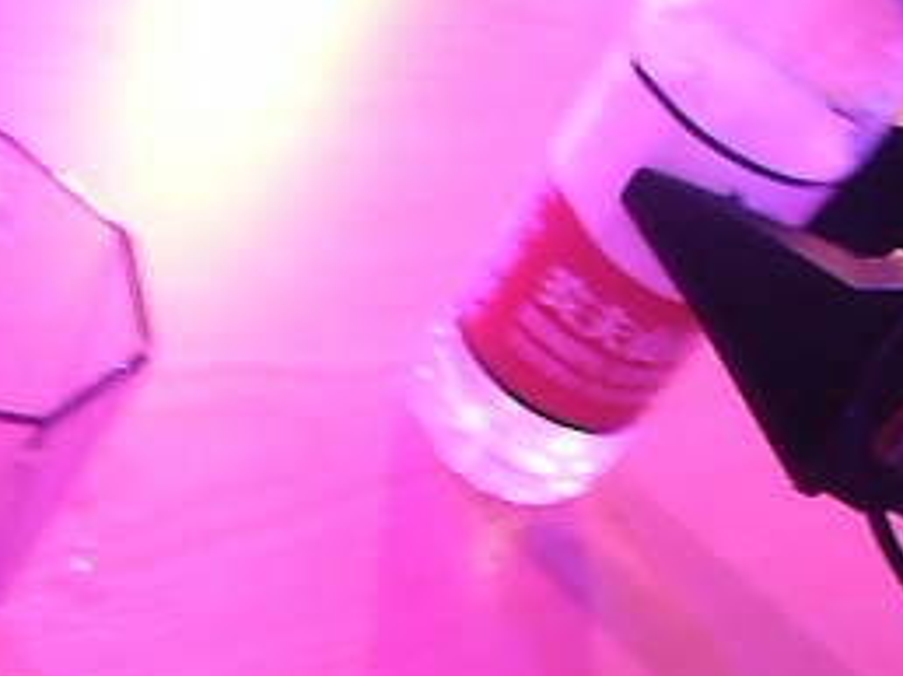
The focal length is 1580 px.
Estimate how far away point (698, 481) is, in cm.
52.4
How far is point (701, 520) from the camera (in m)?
0.512
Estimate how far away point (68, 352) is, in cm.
30.3
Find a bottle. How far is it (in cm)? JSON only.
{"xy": [806, 5], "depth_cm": 36.8}
